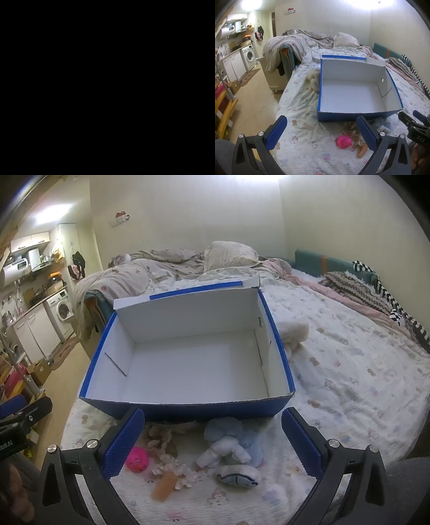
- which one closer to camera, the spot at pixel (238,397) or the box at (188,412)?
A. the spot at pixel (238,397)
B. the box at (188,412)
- B.
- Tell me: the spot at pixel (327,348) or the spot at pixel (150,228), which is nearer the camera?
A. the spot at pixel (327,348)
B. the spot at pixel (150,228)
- A.
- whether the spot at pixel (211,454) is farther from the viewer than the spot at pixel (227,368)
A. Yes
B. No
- B.
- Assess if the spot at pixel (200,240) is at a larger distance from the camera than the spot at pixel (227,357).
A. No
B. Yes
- B.
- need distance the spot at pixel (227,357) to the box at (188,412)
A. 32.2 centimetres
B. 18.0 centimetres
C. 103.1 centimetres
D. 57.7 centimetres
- B.
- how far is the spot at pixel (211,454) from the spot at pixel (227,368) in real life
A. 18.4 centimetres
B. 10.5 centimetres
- A.
